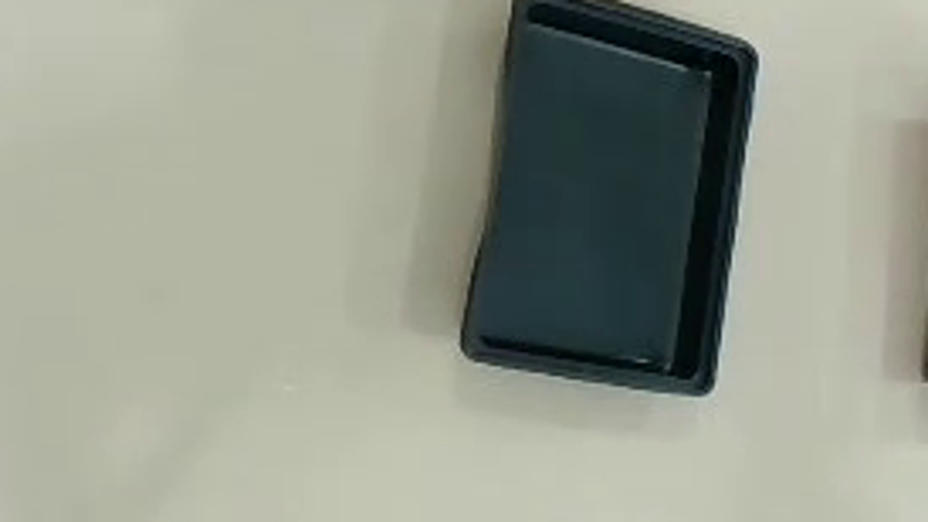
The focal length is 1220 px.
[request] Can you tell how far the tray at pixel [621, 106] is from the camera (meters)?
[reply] Maybe 0.628 metres.
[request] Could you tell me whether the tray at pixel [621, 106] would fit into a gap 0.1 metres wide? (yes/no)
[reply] No
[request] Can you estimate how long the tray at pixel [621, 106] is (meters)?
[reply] Roughly 0.189 metres.
